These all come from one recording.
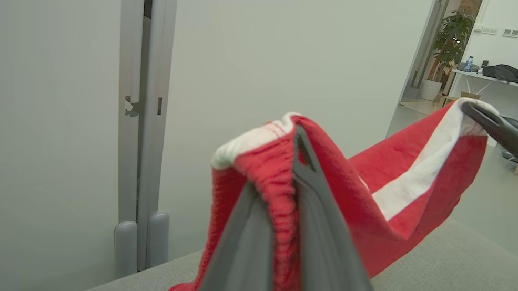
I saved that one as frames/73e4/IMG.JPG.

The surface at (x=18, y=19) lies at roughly 331 millimeters from the camera.
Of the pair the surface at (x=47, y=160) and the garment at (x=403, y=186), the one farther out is the surface at (x=47, y=160).
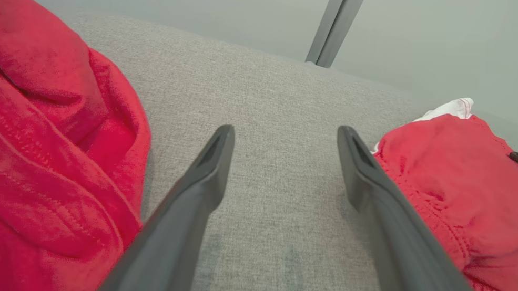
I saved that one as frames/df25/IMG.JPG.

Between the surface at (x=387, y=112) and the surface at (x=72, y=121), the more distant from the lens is the surface at (x=387, y=112).
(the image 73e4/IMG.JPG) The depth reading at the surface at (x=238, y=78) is 561 millimeters.
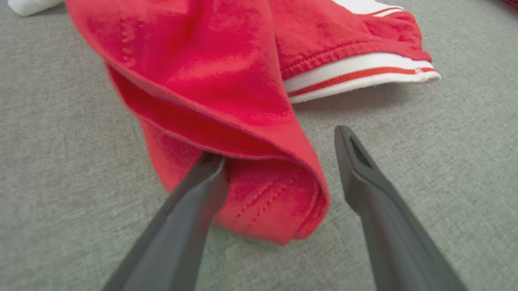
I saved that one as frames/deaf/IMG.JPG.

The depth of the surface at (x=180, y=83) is 85 millimeters.
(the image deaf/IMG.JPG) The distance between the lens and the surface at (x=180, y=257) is 66 millimeters.
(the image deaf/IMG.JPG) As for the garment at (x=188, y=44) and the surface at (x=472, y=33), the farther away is the surface at (x=472, y=33).
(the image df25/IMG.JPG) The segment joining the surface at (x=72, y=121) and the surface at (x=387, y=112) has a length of 310 millimeters.
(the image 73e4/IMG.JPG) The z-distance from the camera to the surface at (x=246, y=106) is 607 millimeters.
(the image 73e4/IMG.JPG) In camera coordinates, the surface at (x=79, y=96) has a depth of 411 millimeters.
